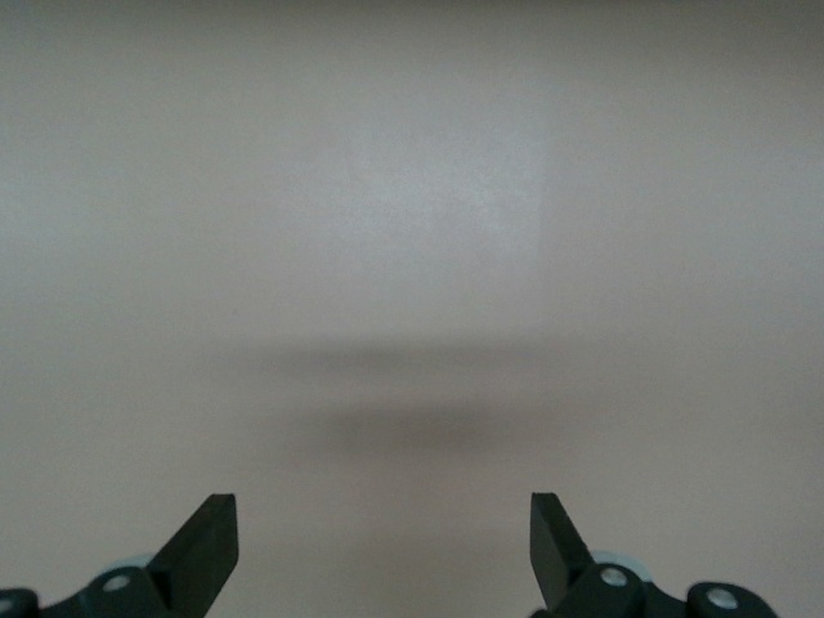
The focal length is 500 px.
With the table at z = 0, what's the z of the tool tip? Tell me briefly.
I'd estimate 365 mm.
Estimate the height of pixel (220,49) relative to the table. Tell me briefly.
It's 0 mm up.
